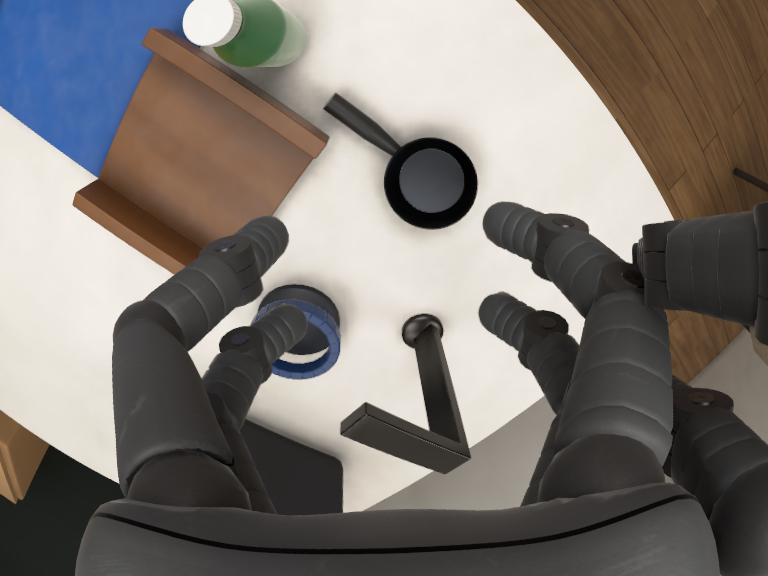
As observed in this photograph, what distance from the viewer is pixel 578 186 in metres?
0.432

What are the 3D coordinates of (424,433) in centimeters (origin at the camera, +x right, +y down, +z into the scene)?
(3.7, 13.3, 33.0)

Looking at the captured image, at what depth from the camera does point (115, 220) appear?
0.349 m

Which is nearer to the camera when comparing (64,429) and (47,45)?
(47,45)

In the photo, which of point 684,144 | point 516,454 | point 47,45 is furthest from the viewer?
point 684,144

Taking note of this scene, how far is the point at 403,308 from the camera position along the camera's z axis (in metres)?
0.518

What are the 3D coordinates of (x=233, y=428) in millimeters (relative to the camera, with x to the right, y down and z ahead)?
(-42, 40, 97)

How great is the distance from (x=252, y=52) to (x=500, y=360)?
539 millimetres

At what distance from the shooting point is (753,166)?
3.907 ft

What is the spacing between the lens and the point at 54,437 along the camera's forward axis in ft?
2.277

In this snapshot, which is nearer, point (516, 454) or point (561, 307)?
point (561, 307)

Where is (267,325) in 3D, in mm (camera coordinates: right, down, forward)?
(-42, 13, 132)

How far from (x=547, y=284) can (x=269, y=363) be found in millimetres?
470

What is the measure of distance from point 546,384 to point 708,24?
181.6cm

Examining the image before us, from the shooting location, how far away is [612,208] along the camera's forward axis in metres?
0.450

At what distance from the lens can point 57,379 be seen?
0.574m

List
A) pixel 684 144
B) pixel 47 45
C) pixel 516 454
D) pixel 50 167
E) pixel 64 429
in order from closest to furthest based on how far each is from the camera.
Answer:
pixel 47 45 → pixel 50 167 → pixel 64 429 → pixel 516 454 → pixel 684 144

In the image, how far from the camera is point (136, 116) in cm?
33.5

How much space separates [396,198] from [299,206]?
4.47 inches

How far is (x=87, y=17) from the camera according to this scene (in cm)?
26.6

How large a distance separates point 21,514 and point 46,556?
27.7cm

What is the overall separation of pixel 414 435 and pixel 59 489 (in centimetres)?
251.7

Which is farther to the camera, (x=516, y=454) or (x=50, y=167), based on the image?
(x=516, y=454)
